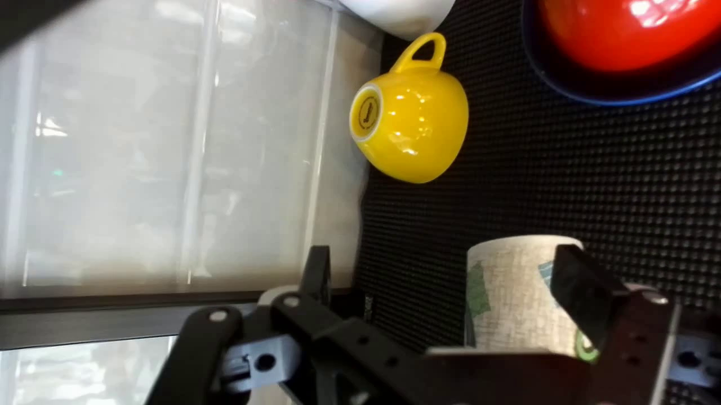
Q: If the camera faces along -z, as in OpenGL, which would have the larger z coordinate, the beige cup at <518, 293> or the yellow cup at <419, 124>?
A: the beige cup
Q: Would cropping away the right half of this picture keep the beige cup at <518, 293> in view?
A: no
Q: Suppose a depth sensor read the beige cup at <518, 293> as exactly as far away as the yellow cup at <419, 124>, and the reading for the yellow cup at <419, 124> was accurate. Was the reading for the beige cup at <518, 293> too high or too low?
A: too high
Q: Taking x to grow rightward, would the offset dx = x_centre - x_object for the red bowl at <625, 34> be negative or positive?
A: negative
